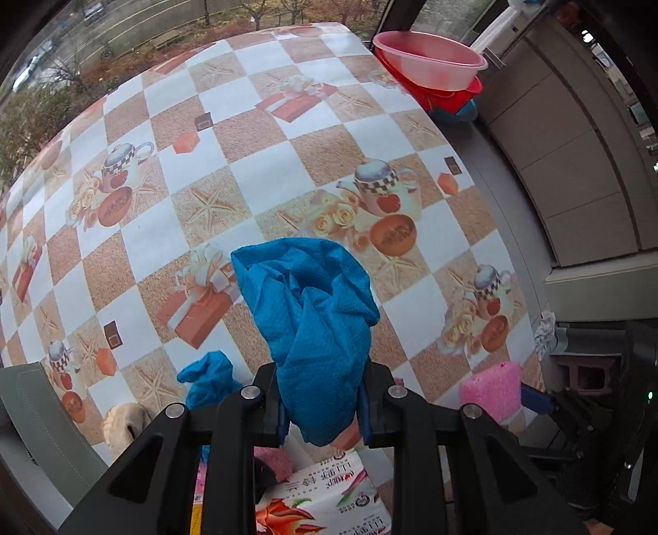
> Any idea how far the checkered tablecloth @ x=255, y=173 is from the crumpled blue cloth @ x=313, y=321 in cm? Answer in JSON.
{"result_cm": 19.7}
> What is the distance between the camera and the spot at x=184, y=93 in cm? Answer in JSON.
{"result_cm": 21.2}
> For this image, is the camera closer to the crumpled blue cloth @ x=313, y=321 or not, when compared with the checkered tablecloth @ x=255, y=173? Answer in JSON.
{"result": true}
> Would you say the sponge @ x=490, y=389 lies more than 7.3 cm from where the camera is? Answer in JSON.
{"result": true}
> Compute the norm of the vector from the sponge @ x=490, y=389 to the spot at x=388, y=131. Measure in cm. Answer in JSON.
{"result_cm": 28.1}
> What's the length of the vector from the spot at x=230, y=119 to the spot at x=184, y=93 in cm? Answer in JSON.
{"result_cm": 8.9}
